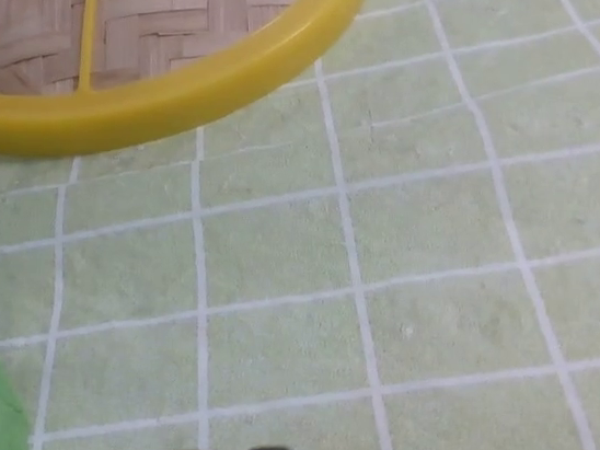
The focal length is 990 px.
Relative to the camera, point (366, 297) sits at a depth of 30 cm.
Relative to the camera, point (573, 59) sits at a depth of 37 cm.
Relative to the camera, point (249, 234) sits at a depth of 33 cm.
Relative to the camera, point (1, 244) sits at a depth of 34 cm.
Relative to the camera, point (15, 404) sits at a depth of 27 cm.
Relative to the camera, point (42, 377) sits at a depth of 29 cm.
